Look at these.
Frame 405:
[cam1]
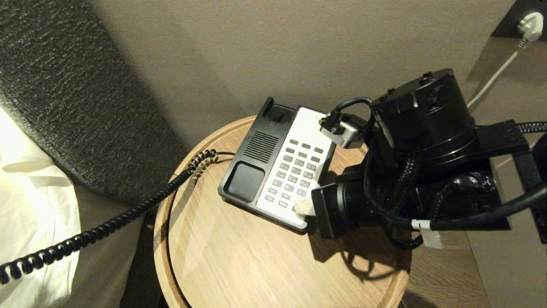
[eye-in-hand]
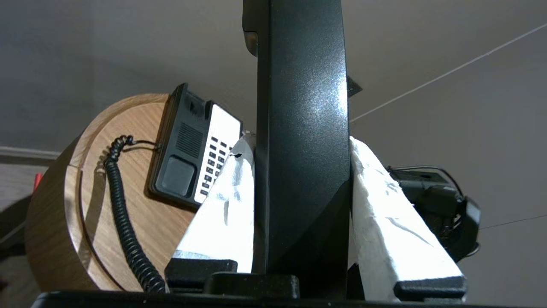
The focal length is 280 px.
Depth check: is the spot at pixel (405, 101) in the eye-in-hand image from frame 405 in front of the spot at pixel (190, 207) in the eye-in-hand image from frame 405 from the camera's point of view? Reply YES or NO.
NO.

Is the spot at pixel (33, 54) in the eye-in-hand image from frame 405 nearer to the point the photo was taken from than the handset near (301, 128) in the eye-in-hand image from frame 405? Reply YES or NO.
NO.

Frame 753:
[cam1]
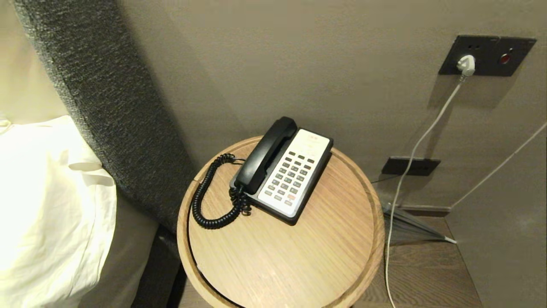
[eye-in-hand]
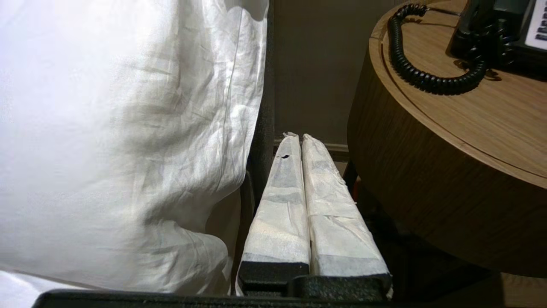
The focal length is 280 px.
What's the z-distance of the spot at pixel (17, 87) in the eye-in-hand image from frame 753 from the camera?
About 19.3 cm.

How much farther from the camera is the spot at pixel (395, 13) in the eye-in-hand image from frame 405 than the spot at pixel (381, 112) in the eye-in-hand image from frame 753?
27.3 cm.

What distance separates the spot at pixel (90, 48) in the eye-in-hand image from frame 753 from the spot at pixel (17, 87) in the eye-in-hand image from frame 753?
About 5.4 cm.

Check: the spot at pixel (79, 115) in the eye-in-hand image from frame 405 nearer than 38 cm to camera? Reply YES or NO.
NO.

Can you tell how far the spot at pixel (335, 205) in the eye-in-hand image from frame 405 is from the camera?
About 9.1 cm.

